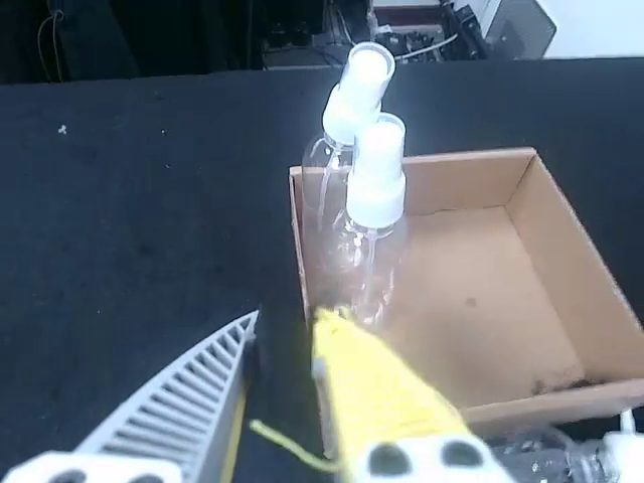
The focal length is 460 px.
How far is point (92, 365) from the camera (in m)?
0.26
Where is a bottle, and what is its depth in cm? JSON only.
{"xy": [365, 244], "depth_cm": 21.5}
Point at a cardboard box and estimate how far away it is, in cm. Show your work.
Position in the image: (510, 311)
Endpoints: (485, 152), (526, 423)
Apparent span = sqrt((526 - 485)**2 + (423 - 152)**2) = 274 px
Physical span ~ 15.3 cm
Distance from the camera = focal length * physical span / apparent span = 460 * 15.3 / 274 = 25.7 cm
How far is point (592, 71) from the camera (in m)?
0.40
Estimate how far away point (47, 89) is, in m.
0.38
